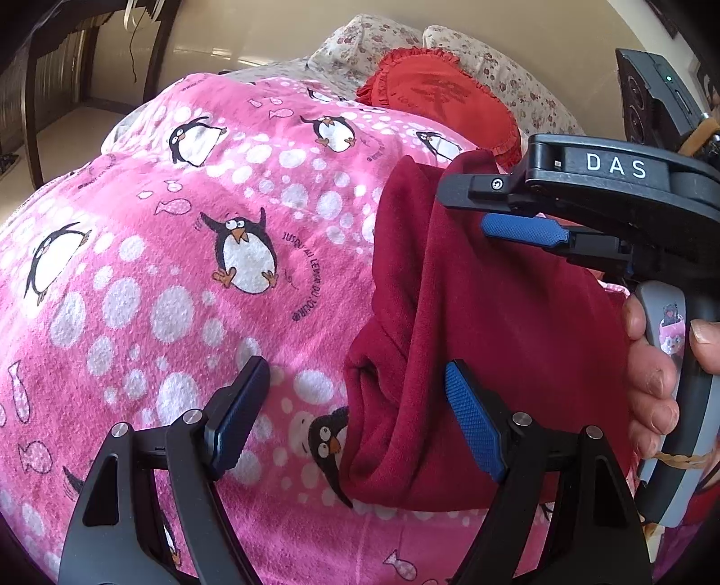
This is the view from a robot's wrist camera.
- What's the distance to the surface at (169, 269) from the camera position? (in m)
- 0.103 meters
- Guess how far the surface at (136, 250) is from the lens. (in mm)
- 97 millimeters
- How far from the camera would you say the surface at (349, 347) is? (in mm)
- 142 millimeters
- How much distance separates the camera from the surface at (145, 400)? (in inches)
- 3.1 inches
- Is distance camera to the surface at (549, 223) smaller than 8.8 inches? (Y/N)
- Y
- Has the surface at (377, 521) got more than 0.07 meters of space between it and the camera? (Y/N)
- Y
